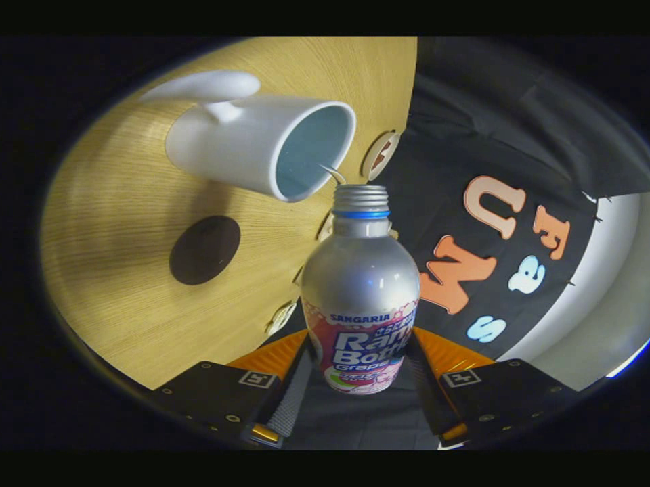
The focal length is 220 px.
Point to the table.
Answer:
[118, 203]

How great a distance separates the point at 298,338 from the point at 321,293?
53 millimetres

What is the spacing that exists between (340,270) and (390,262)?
24mm

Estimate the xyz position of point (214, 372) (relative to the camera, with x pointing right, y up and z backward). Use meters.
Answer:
(-0.052, -0.064, -0.071)

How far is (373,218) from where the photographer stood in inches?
3.94

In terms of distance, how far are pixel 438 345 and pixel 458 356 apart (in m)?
0.018

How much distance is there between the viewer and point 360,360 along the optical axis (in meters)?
0.109

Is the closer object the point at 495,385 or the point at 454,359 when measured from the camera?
the point at 495,385

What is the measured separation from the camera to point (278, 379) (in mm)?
75

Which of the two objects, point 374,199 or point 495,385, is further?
point 374,199

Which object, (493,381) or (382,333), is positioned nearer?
(493,381)

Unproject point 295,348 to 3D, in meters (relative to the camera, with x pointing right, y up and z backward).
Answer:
(-0.020, -0.071, -0.115)

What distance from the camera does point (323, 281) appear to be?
0.102m

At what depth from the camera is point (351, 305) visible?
0.313 feet

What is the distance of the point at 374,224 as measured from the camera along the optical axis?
101mm

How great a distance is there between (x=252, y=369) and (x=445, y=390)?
0.287 feet

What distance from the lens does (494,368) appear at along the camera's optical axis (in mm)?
57

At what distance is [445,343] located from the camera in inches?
3.99
